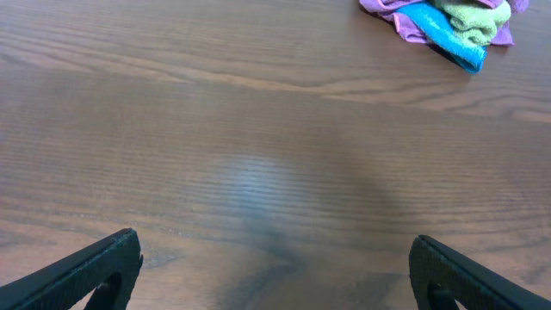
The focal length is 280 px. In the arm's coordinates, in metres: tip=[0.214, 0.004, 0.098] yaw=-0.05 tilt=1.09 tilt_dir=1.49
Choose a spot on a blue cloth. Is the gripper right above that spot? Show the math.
Blue cloth: pixel (429, 18)
Going straight down, the gripper lands: below the picture
Gap right in the picture ~ 0.213 m
Gap up in the picture ~ 0.344 m
Picture right, in the arm's axes = (cos(yaw), sin(yaw)) = (cos(-0.05), sin(-0.05)) = (0.999, -0.050)
Picture up, in the arm's axes = (-sin(yaw), cos(yaw)) = (0.050, 0.999)
Move = gap right * picture right + gap up * picture up = 0.213 * (0.999, -0.050) + 0.344 * (0.050, 0.999) = (0.230, 0.333) m
New position = tip + move = (0.214, 0.004) + (0.230, 0.333) = (0.444, 0.337) m
Distance to move = sqrt(0.230**2 + 0.333**2) = 0.405 m
Lined up (within 0.02 m)? 0.405 >= 0.02, so no
